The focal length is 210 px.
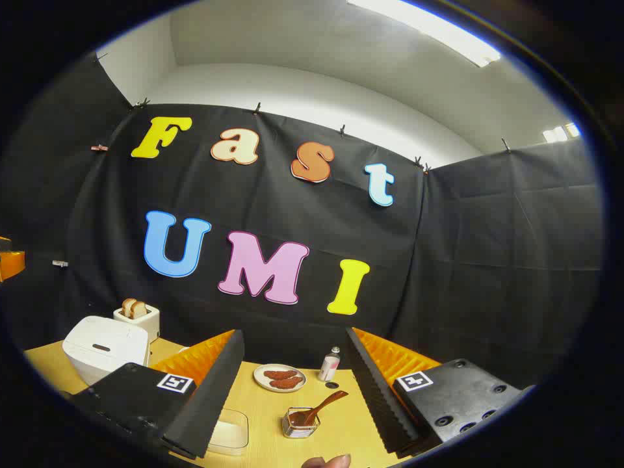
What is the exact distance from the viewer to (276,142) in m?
1.004

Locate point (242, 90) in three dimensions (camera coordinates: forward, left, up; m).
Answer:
(1.050, 0.443, 1.132)

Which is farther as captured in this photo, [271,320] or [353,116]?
[353,116]

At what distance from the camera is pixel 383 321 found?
98.5 centimetres

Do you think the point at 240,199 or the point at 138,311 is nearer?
the point at 138,311

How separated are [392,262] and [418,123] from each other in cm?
158.3

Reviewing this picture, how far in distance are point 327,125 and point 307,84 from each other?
605mm

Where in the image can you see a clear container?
(229, 431)

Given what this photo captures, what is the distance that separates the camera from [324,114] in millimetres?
1235

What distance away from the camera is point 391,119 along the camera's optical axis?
1.442 m

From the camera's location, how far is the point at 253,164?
0.948 metres

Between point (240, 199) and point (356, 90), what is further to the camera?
point (356, 90)

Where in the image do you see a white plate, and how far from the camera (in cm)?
(281,377), 60.3 cm

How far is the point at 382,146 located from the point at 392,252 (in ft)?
2.742

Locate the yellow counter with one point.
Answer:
(268,409)

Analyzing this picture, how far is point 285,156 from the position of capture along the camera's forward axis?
3.288 ft

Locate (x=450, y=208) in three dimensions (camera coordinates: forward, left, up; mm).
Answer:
(1004, -807, 167)

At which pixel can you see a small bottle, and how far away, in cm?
(329,365), 63.3 cm

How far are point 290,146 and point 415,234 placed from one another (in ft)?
2.984

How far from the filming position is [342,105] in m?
1.320

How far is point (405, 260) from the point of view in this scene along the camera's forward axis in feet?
3.580
